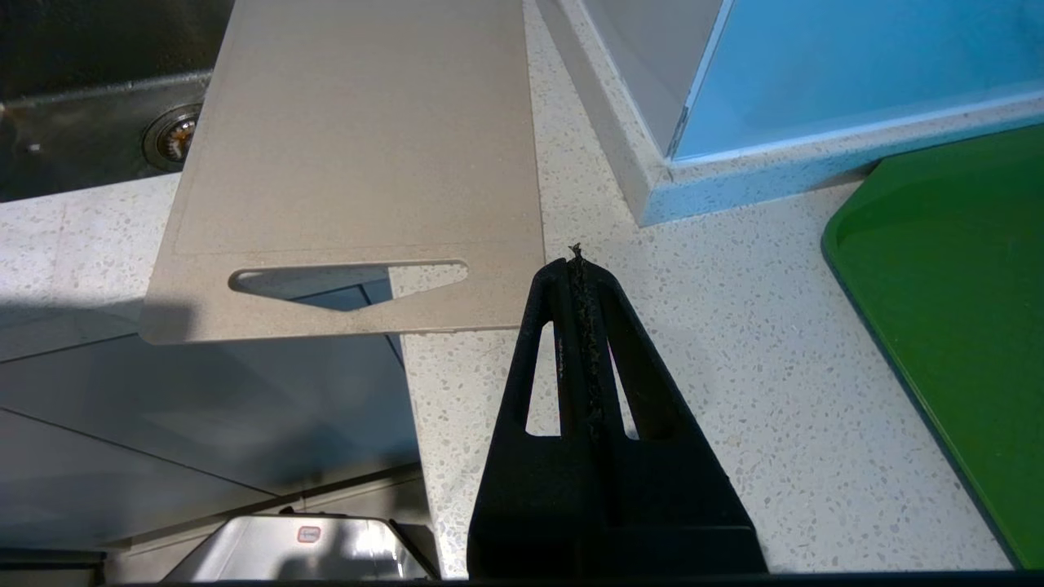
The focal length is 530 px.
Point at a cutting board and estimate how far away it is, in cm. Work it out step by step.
Location: (360, 168)
Endpoints: (183, 172), (534, 157)
Apparent size = √((534 - 183)² + (172 - 157)²) = 351 px
Physical size ≈ 25.5 cm
Depth = focal length · physical size / apparent size = 530 · 25.5 / 351 = 38.5 cm
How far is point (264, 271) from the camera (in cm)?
34.4
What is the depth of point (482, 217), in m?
0.366
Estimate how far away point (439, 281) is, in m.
0.345
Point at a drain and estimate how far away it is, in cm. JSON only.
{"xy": [168, 135], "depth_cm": 69.8}
